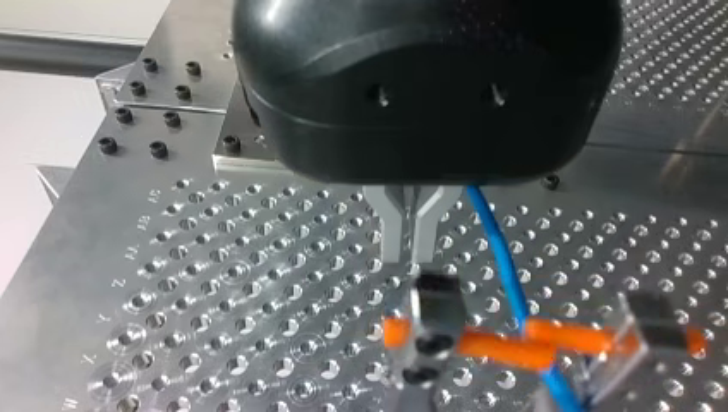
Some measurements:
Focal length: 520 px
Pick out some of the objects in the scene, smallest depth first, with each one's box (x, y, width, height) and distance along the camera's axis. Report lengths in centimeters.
metal clamp block: [393, 275, 74, 137], 5.7 cm
black bolt: [416, 335, 37, 20], 5.8 cm
metal clamp block: [585, 292, 104, 113], 5.9 cm
black bolt: [402, 367, 38, 18], 6.1 cm
orange rod: [383, 318, 173, 53], 6.2 cm
orange rod: [524, 318, 182, 37], 6.4 cm
black bolt: [98, 137, 20, 17], 30.9 cm
black bolt: [149, 141, 19, 19], 31.0 cm
black bolt: [223, 136, 19, 18], 31.3 cm
black bolt: [541, 173, 19, 18], 32.6 cm
black bolt: [115, 106, 19, 18], 33.0 cm
black bolt: [163, 112, 17, 15], 33.2 cm
black bolt: [129, 81, 17, 15], 34.9 cm
black bolt: [175, 86, 16, 14], 35.2 cm
black bolt: [143, 57, 15, 15], 36.9 cm
black bolt: [185, 62, 16, 14], 37.2 cm

